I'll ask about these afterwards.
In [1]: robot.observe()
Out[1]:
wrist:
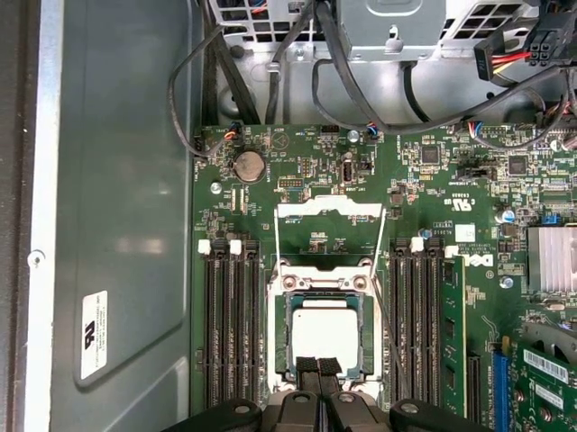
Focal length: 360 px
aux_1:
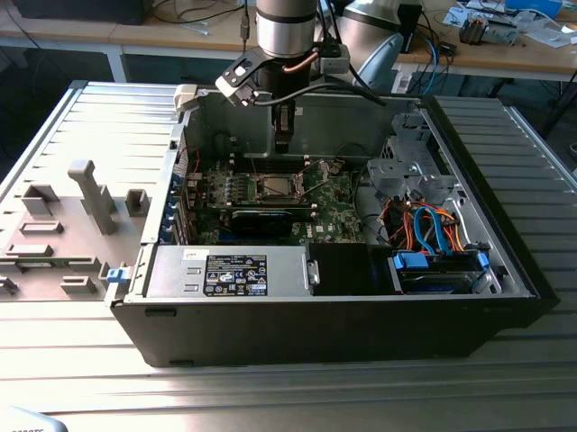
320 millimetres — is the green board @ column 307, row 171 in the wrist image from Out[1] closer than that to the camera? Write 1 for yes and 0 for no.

1

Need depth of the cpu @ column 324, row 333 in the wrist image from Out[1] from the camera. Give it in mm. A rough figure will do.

230 millimetres

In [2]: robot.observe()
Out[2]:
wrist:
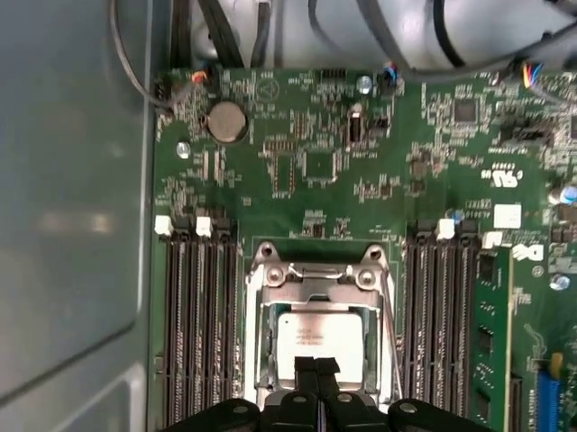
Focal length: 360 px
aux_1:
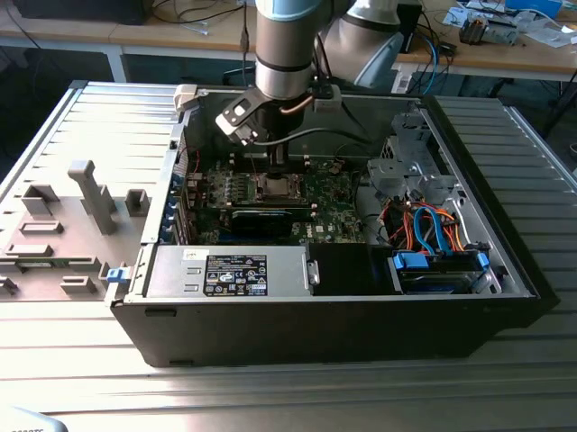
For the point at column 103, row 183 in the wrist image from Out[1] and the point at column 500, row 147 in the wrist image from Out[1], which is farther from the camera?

The point at column 500, row 147 in the wrist image from Out[1]

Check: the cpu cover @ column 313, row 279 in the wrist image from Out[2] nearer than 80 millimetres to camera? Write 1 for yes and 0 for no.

0

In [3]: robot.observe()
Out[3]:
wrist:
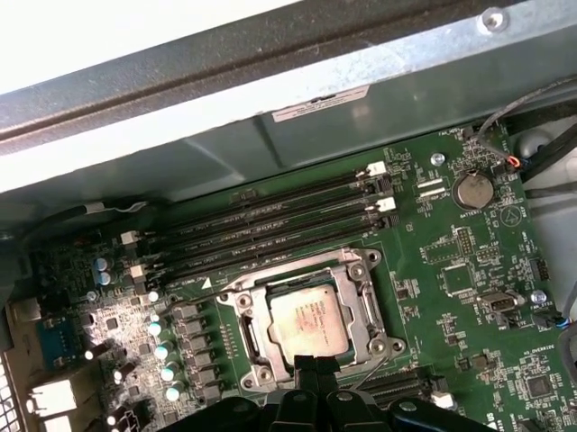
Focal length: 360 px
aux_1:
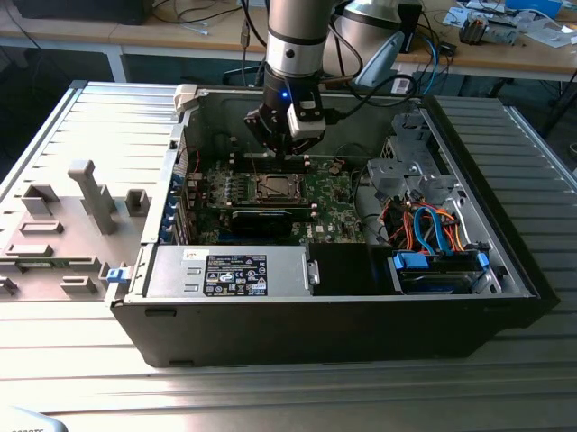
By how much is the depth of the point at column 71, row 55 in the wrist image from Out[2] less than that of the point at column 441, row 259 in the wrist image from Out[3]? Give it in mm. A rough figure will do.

84 millimetres

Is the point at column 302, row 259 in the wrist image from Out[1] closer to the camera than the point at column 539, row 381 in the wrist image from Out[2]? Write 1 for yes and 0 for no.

0

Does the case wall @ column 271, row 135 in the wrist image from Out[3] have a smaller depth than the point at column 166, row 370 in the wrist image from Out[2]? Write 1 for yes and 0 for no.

1

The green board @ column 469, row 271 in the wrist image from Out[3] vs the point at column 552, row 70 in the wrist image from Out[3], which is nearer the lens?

The point at column 552, row 70 in the wrist image from Out[3]

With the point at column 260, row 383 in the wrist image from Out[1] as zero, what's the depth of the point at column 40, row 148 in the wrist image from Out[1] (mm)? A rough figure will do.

-140 millimetres

